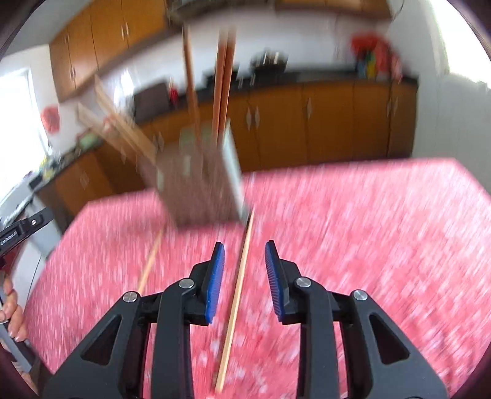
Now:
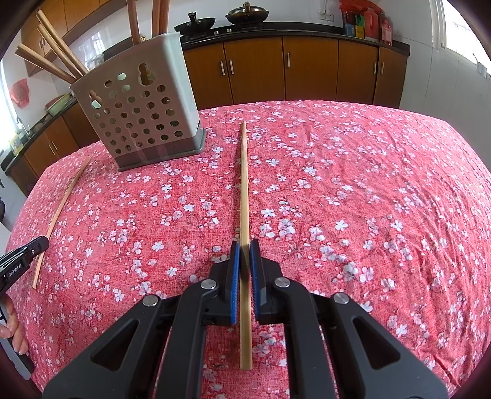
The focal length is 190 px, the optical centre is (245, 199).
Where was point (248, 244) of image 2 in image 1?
hidden
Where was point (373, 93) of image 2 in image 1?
[388, 132]
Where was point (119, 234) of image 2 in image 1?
hidden
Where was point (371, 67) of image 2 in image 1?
[384, 106]
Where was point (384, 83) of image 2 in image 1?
[397, 120]
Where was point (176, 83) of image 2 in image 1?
[231, 171]
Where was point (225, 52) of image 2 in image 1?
[250, 103]
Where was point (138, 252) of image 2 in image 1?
hidden
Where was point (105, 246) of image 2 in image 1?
hidden
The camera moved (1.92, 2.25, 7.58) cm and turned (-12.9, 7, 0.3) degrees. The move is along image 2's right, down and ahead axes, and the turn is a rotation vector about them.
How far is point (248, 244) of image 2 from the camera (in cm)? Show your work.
In image 1: hidden, so can't triangulate
Depth ≈ 12.9 cm
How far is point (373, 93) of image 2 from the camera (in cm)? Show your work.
In image 1: (388, 132)
Lens distortion: too large to triangulate
Depth ≈ 113.8 cm
